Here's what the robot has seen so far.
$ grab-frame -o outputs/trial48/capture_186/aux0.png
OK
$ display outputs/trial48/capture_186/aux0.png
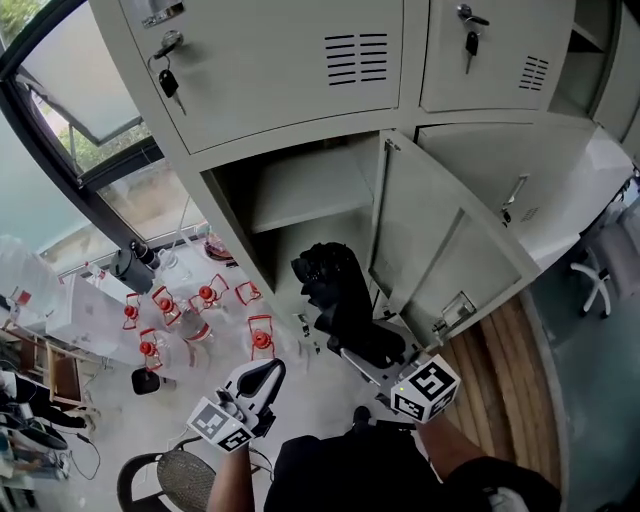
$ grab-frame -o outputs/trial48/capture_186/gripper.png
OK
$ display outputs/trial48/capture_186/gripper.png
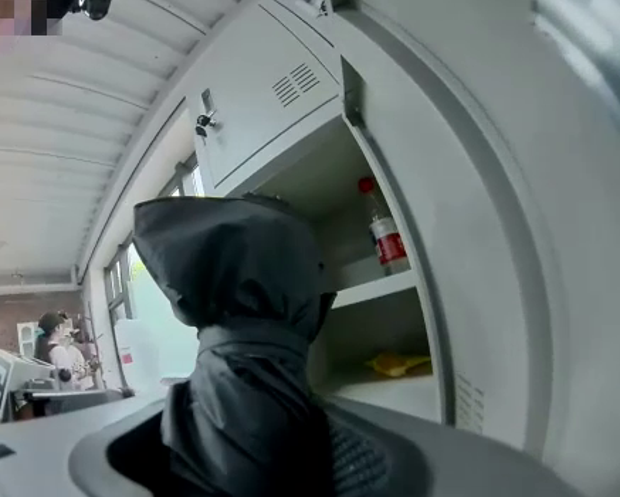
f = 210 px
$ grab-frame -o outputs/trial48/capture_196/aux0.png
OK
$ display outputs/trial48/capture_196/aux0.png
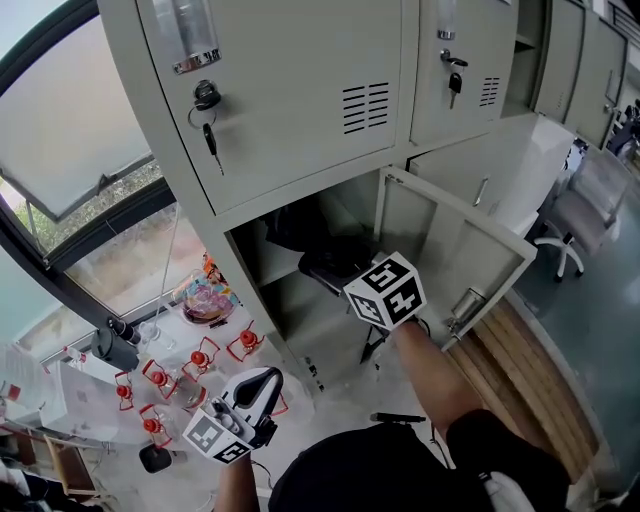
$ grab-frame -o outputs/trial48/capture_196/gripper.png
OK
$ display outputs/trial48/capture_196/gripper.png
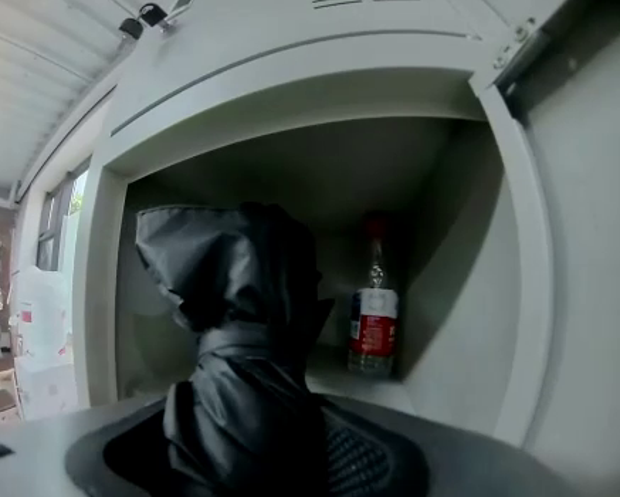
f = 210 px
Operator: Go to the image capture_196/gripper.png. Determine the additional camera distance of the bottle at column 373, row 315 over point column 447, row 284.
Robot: Something like 10.1 cm.
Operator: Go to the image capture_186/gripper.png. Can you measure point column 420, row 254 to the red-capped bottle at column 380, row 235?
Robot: Just about 24.9 cm.
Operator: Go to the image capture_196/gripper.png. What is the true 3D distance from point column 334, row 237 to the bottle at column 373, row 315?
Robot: It's about 19.3 cm.
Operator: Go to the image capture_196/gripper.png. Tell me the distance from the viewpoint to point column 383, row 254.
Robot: 30.6 cm from the camera.
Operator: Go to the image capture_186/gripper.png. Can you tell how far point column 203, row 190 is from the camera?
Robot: It's 38.2 cm away.
